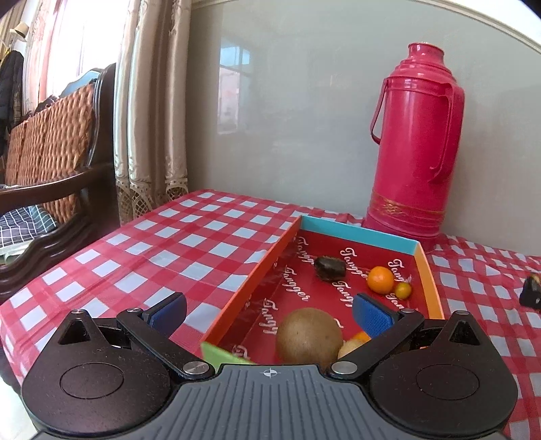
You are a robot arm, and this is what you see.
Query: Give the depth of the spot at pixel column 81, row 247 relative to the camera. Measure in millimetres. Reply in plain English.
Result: By my estimate, the spot at pixel column 81, row 247 is 553mm from the camera.
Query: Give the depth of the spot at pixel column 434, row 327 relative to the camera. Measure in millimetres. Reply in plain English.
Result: By my estimate, the spot at pixel column 434, row 327 is 79mm from the camera.
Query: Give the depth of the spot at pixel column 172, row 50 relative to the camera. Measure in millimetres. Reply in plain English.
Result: By my estimate, the spot at pixel column 172, row 50 is 448mm from the camera.
